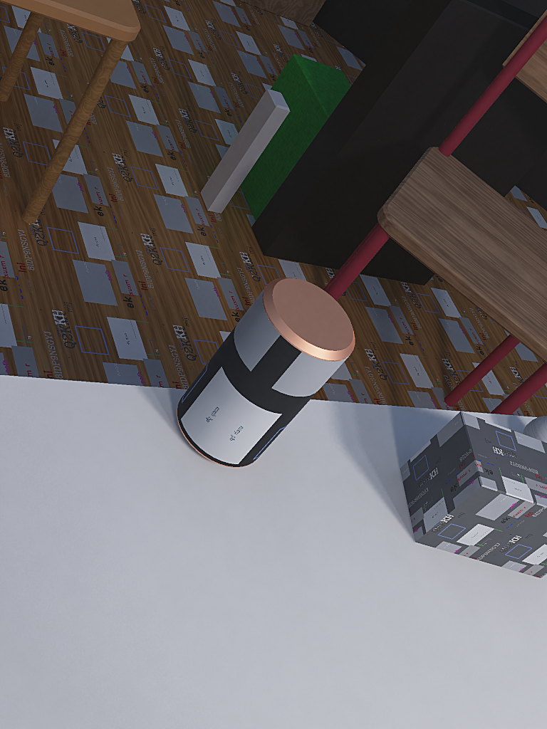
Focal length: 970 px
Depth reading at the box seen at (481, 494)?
65.6 cm
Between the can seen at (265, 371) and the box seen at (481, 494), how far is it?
18.4 cm
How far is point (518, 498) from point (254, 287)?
151.8 cm
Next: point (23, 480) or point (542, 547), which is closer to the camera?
point (23, 480)
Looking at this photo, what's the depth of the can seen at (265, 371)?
58.0 cm
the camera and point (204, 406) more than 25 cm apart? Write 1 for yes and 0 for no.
1
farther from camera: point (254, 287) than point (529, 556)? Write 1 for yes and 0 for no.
1
